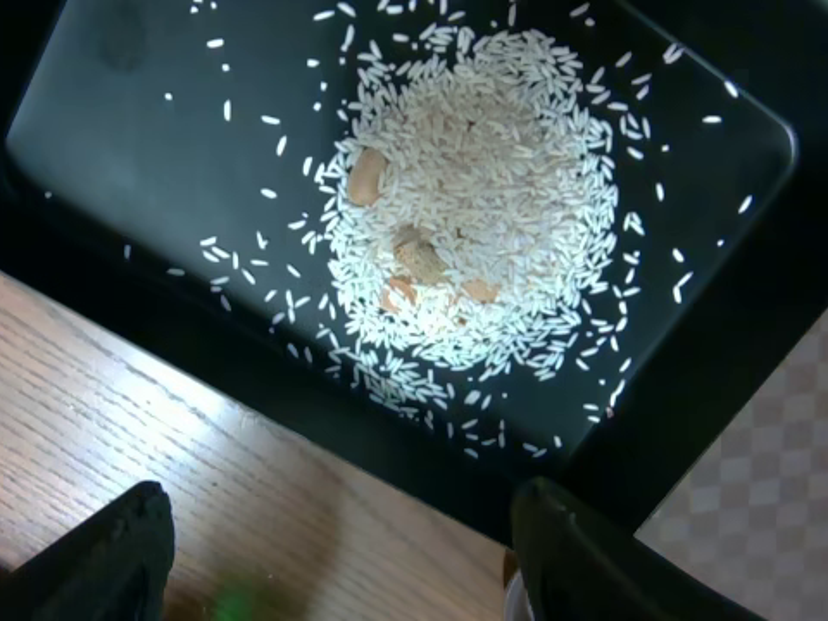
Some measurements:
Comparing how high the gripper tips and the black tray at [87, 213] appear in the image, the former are lower.
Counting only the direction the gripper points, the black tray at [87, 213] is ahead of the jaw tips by 127 mm.
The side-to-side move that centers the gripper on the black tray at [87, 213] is 91 mm to the left.
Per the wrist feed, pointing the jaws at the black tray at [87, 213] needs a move up.
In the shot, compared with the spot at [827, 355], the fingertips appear lower.
